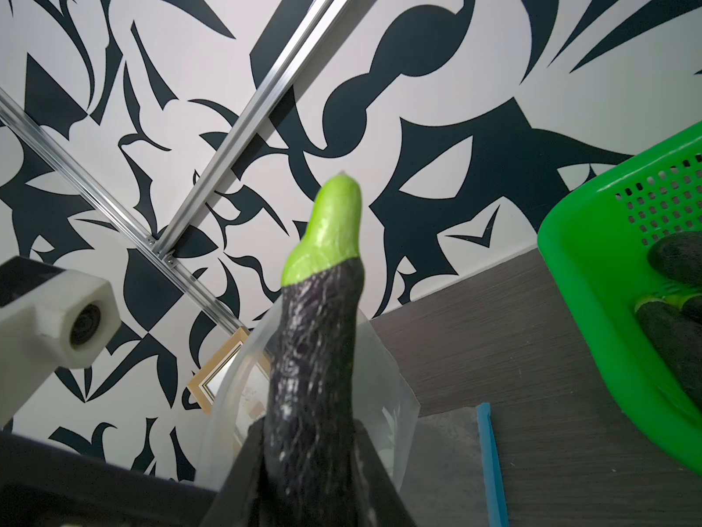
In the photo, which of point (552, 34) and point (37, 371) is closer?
point (37, 371)

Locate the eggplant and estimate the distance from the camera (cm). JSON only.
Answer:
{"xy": [315, 347], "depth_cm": 6.5}

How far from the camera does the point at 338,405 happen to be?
2.60 inches

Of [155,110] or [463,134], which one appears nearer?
[463,134]

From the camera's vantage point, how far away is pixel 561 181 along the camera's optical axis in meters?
0.440

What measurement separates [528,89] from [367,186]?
0.228 meters

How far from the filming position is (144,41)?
42.7 centimetres

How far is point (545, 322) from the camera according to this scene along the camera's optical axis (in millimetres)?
363

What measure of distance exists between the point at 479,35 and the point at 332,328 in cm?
43.2

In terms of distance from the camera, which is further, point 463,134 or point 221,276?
point 221,276

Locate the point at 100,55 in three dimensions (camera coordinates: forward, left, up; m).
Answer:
(0.449, 0.426, 0.331)

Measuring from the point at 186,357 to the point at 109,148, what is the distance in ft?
1.476

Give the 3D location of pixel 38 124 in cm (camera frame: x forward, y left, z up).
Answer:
(54.6, 67.1, 28.1)

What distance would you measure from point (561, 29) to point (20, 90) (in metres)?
0.914

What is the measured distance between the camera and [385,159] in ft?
1.537

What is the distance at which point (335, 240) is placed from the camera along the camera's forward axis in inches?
2.73

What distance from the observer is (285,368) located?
6.5 centimetres

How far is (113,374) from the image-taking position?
0.519 meters
